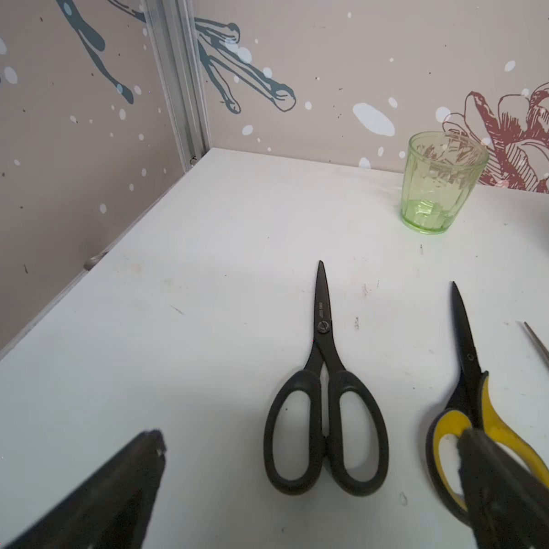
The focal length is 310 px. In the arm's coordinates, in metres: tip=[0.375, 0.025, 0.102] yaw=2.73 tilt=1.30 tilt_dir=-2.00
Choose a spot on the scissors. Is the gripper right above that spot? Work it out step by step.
Scissors: at (304, 382)
Spot straight below the gripper: (304, 515)
Gap right in the picture: about -0.001 m
Gap up in the picture: about 0.066 m
Picture right, in the arm's axes = (cos(yaw), sin(yaw)) = (cos(2.73), sin(2.73)) = (-0.916, 0.400)
Picture up, in the arm's axes = (-sin(yaw), cos(yaw)) = (-0.400, -0.916)
Move = gap right * picture right + gap up * picture up = -0.001 * (-0.916, 0.400) + 0.066 * (-0.400, -0.916) = (-0.025, -0.061) m
Goal = tip + move = (0.375, 0.025) + (-0.025, -0.061) = (0.350, -0.036) m
Length of the move = sqrt((-0.025)^2 + (-0.061)^2) = 0.066 m
Lined up (within 0.02 m)? 0.066 >= 0.02, so no
